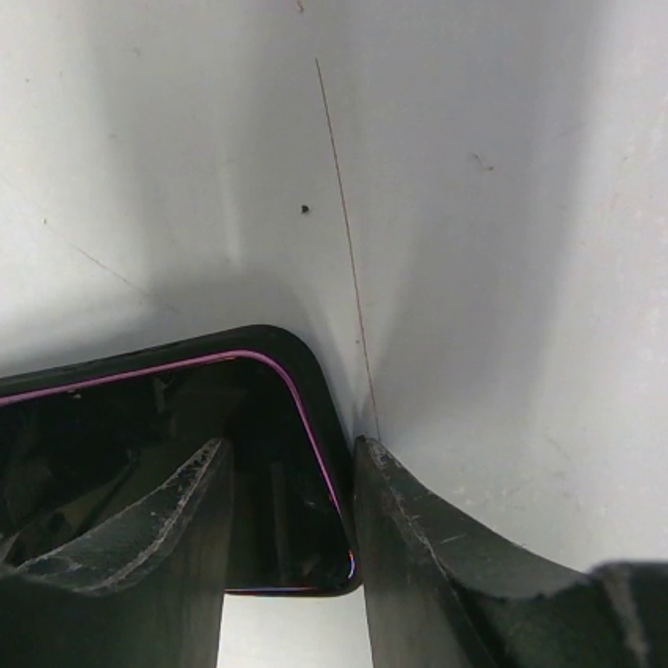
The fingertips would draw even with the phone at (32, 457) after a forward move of 2.1 centimeters.
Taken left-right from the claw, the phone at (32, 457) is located 8.1 centimeters left.
